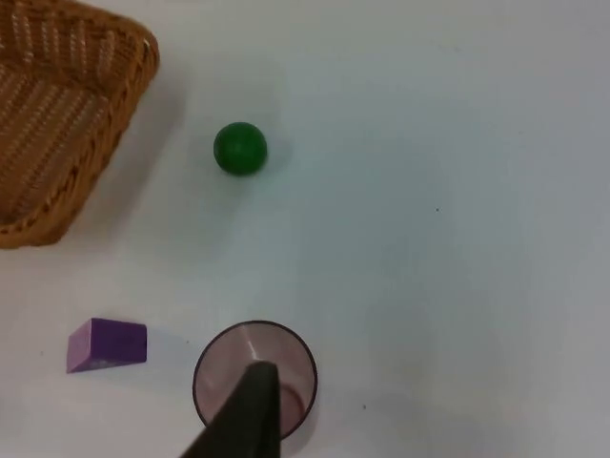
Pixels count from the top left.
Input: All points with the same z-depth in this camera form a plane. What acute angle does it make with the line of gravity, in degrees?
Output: approximately 61 deg
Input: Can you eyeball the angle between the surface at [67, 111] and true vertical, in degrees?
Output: approximately 84 deg
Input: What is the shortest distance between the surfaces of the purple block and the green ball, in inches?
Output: approximately 6in
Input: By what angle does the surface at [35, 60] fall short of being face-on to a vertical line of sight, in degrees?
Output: approximately 78 deg
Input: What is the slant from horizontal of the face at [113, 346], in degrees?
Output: approximately 49 deg
